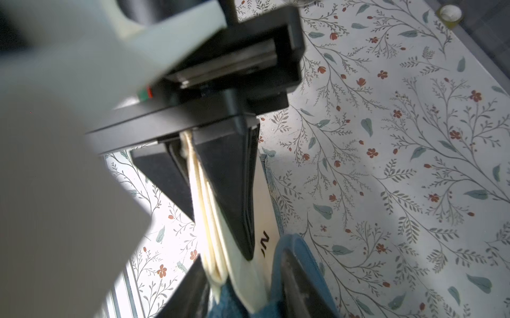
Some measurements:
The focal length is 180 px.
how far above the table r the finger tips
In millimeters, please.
Approximately 222 mm.
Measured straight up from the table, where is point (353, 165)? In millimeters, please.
Approximately 0 mm.
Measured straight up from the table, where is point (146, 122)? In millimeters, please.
Approximately 267 mm.
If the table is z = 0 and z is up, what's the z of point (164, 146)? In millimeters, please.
Approximately 260 mm.
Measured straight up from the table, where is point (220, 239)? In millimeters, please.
Approximately 247 mm.
